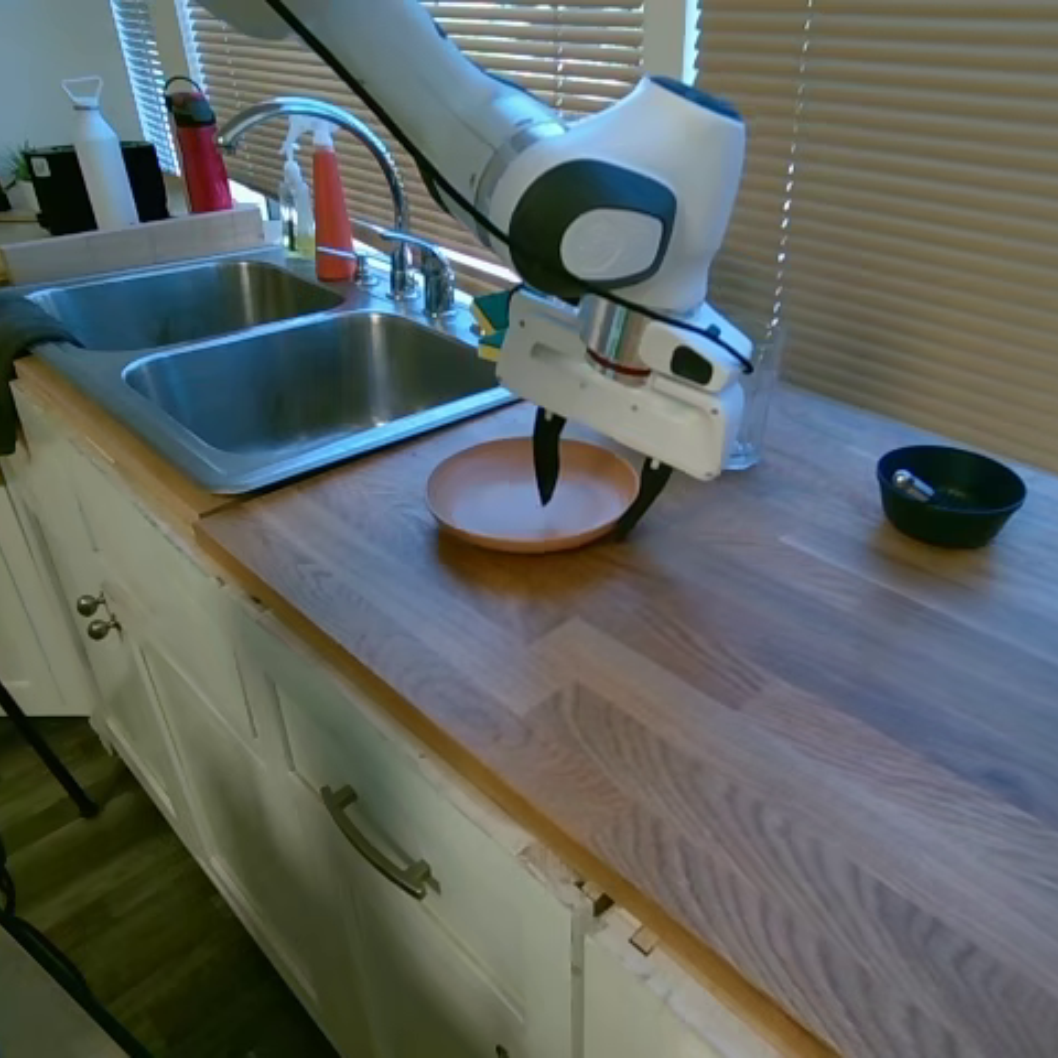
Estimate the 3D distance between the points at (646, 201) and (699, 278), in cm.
9.4
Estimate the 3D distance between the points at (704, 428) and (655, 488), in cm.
7.4
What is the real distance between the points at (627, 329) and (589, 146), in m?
0.132
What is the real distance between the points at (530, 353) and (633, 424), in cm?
9.8
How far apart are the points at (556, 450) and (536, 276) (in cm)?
21.6
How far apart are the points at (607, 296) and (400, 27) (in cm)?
20.1
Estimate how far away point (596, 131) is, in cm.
50.8
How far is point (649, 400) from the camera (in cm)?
65.1
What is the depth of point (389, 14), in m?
0.489
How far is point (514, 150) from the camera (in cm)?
50.9
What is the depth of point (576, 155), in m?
0.493
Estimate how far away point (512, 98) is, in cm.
55.1
